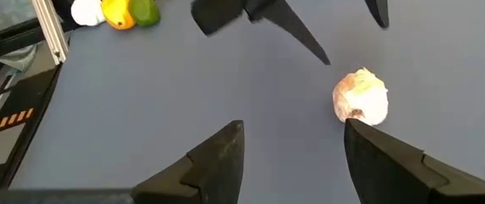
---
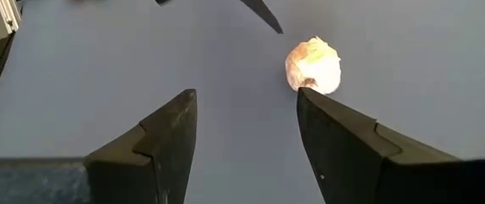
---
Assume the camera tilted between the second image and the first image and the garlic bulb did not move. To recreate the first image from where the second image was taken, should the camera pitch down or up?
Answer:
up
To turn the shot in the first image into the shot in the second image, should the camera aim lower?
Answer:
yes
